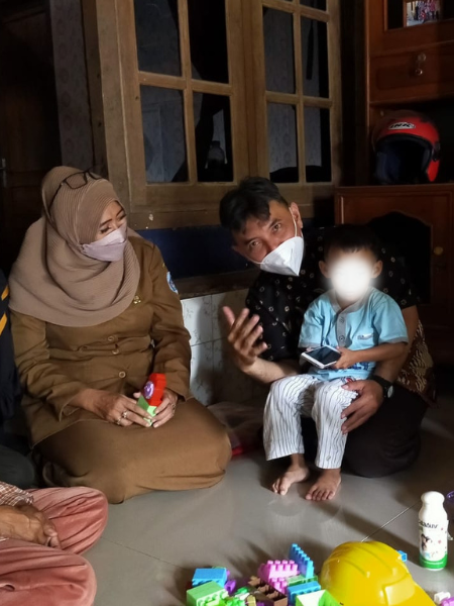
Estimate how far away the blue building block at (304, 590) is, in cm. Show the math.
Opposite edges: (287, 596), (321, 589)
Physical span: about 7.8 cm
Span in pixels = sqrt((321 - 287)^2 + (596 - 589)^2) = 35 px
Focal length: about 690 px
Distance from the camera = focal length * physical span / span in pixels = 690 * 7.8 / 35 = 153.8 cm
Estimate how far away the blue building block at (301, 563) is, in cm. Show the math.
Opposite edges: (291, 544), (312, 577)
Physical span: about 9.4 cm
Span in pixels = sqrt((312 - 291)^2 + (577 - 544)^2) = 39 px
Distance from the camera = focal length * physical span / span in pixels = 690 * 9.4 / 39 = 166.3 cm
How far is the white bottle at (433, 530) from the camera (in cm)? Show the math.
Opposite edges: (433, 490), (433, 570)
Physical span: about 19.7 cm
Span in pixels = 570 - 490 = 80 px
Distance from the camera = focal length * physical span / span in pixels = 690 * 19.7 / 80 = 169.9 cm
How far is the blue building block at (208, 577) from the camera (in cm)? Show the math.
Opposite edges: (191, 577), (228, 575)
Physical span: about 8.8 cm
Span in pixels = sqrt((228 - 191)^2 + (577 - 575)^2) = 37 px
Distance from the camera = focal length * physical span / span in pixels = 690 * 8.8 / 37 = 164.1 cm
